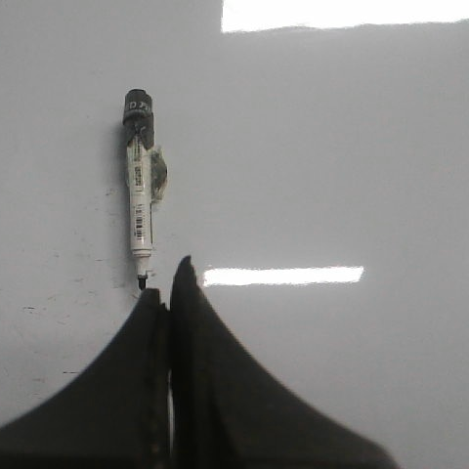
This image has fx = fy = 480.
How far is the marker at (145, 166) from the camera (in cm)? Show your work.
True span ≈ 11.4 cm
Edges: (140, 89), (151, 256)
Span in the image = √((151 - 140)² + (256 - 89)²) = 167 px
Distance = focal length × true span / span in the image = 480 × 11.4 / 167 = 32.8 cm
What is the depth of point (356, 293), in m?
0.332
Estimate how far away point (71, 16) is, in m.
0.368
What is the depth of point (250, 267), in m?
0.336
